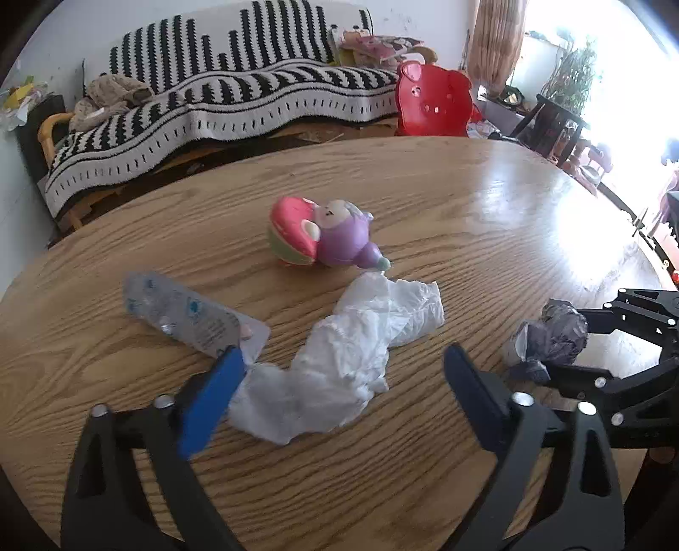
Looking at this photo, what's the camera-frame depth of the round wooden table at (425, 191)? 26.1 cm
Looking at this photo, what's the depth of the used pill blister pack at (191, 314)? 12.9 cm
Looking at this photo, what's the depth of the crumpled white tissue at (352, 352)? 11.3 cm
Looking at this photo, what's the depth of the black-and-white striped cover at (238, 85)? 64.7 cm
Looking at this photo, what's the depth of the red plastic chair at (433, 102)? 82.6 cm
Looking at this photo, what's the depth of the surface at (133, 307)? 13.6 cm
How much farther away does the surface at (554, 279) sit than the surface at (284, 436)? 8.6 cm
